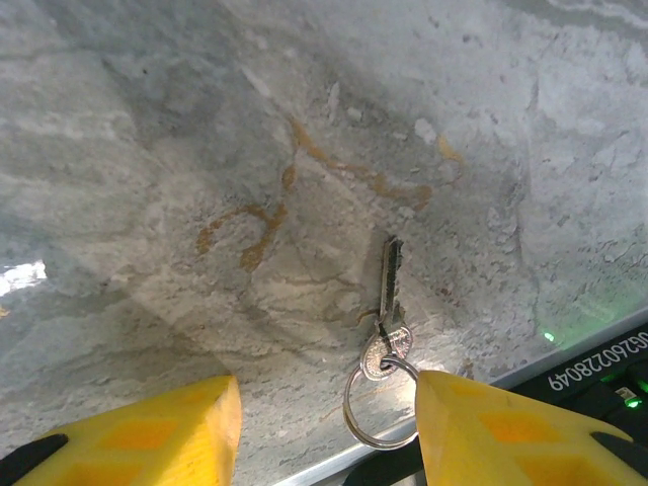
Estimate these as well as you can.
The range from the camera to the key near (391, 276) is 9.3 centimetres.
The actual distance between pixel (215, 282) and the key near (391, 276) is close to 4.0 centimetres.
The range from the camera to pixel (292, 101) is 6.8 centimetres.
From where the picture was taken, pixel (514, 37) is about 7.6 centimetres away.
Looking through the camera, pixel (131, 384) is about 8.2 centimetres away.
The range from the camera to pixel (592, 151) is 9.7 centimetres.
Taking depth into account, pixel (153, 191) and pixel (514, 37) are 7.4 centimetres apart.
